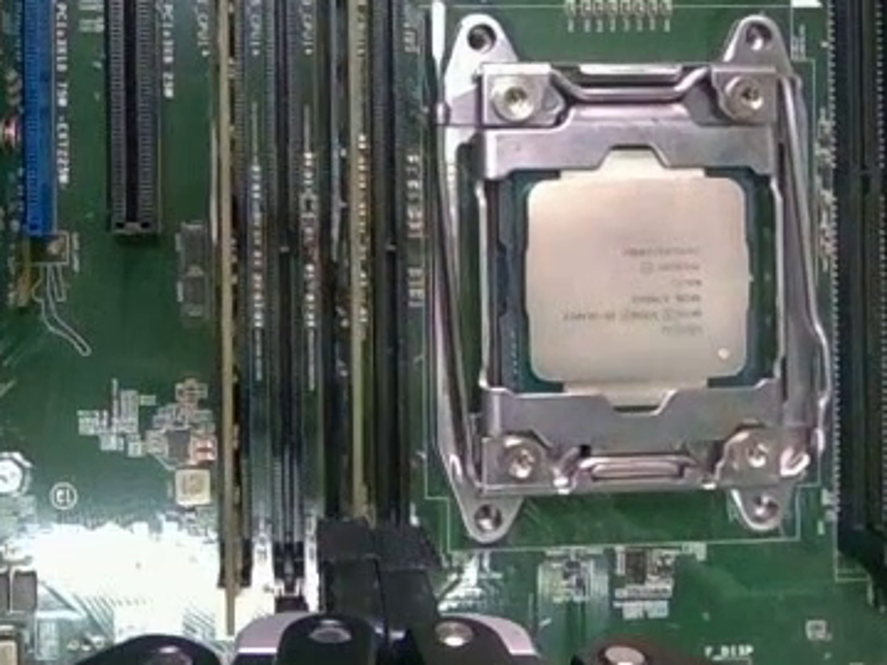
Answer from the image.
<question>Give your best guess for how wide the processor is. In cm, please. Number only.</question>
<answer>4.4</answer>
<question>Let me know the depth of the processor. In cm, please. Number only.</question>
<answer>18.7</answer>
